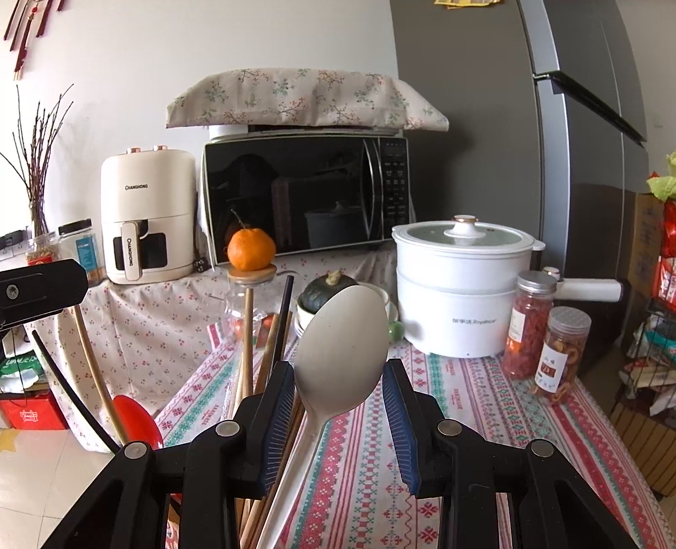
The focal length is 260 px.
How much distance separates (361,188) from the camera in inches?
26.88

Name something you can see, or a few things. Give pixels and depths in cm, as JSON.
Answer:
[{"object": "white rice spoon", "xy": [342, 351], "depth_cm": 11.2}]

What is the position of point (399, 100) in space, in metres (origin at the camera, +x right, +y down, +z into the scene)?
(0.139, -0.421, 0.616)

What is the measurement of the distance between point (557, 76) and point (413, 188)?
634 mm

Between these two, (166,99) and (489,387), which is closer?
(489,387)

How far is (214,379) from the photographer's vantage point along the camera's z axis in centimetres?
43.3

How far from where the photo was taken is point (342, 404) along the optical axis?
110 mm

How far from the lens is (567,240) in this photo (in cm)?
51.7

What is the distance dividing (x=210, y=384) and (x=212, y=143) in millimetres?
443

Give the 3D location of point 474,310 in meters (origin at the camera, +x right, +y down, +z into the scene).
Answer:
(0.191, 0.038, 0.408)

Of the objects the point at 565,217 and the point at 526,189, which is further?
the point at 526,189

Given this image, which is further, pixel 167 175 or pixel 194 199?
pixel 194 199

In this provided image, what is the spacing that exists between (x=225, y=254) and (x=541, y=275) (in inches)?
22.38

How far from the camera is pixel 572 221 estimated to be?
1.677 ft

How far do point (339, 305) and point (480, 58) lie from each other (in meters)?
0.83

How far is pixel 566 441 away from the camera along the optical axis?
25.6 cm

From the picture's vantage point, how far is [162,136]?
29.55 inches

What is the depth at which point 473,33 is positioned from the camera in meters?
0.56
